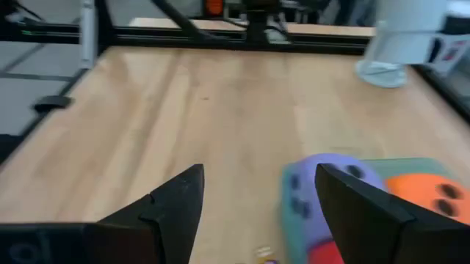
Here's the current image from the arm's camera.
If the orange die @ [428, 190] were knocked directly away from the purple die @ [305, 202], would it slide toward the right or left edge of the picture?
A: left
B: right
B
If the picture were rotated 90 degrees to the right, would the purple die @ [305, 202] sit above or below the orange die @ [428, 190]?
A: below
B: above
B
